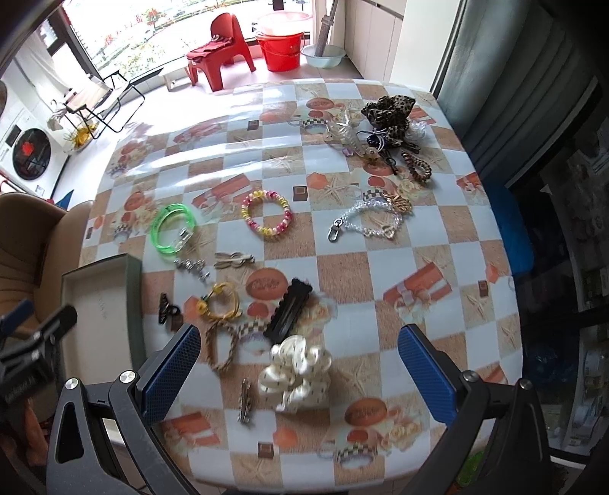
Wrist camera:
what is distance of the black hair clip at 287,314 to the camera
I need it in mm. -> 271 millimetres
distance from camera to the spot at pixel 330,249? I need it in mm. -> 298 millimetres
Locate a metal barrette and estimate the distance from the camera (mm). -> 245,399, 243 millimetres
I'd like to know which is nearer the camera: the spot at pixel 135,134 or the leopard scrunchie. -> the leopard scrunchie
